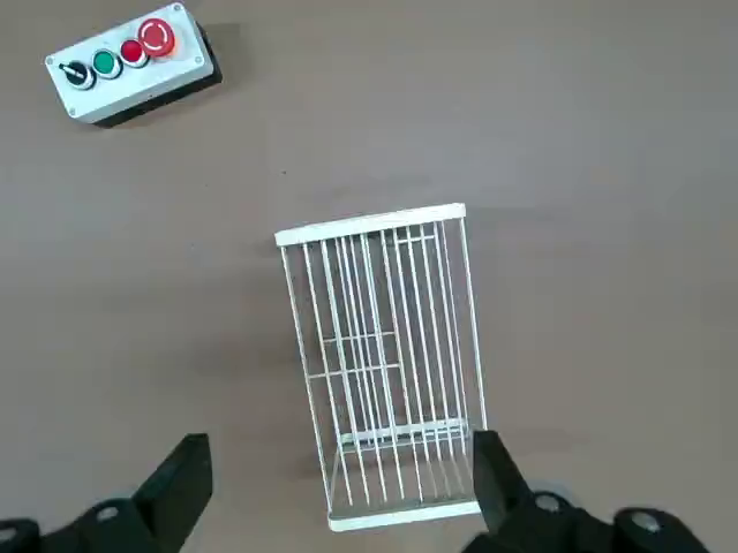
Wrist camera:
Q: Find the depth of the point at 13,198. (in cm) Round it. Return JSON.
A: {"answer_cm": 58}
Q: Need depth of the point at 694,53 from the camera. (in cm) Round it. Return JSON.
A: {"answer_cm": 55}
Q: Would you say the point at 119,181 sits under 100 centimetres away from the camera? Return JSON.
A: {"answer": true}
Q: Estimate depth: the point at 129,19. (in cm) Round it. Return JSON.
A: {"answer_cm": 55}
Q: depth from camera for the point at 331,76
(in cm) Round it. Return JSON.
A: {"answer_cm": 56}
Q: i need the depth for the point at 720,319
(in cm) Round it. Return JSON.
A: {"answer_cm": 60}
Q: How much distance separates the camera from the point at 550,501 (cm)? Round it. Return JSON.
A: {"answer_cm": 10}
